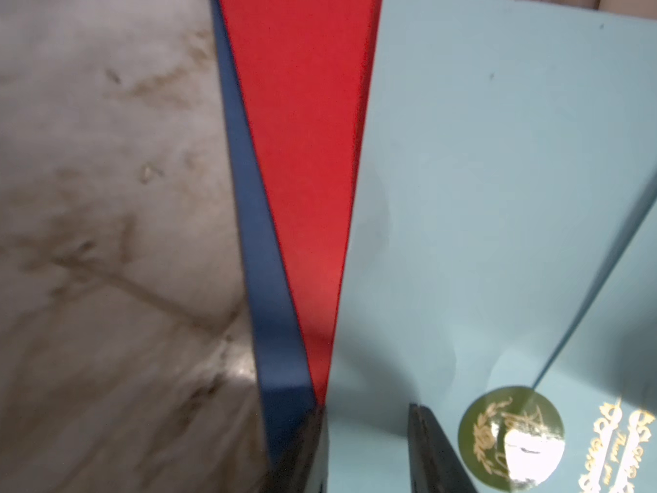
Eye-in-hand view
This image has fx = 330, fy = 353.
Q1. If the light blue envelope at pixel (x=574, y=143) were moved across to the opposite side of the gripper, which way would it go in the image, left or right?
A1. left

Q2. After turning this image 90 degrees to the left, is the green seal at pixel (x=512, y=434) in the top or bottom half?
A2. top

